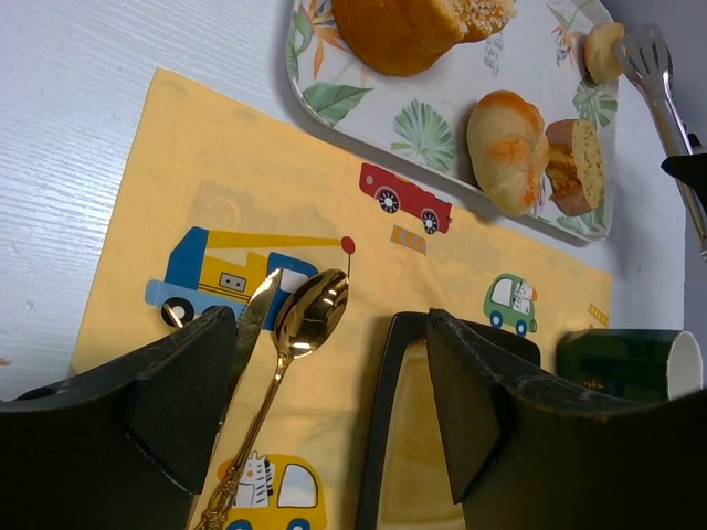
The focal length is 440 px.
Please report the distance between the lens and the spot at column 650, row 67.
46.6 cm, roughly.

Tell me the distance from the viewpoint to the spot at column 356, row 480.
31.9 cm, roughly.

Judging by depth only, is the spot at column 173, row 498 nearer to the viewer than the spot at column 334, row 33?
Yes

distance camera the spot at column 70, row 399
7.0 cm, roughly.

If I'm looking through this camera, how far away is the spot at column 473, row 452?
Approximately 9.5 cm.

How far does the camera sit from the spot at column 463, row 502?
The camera is 10.3 cm from the spot at column 463, row 502.

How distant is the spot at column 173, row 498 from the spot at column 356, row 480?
Best guess: 25.0 cm.

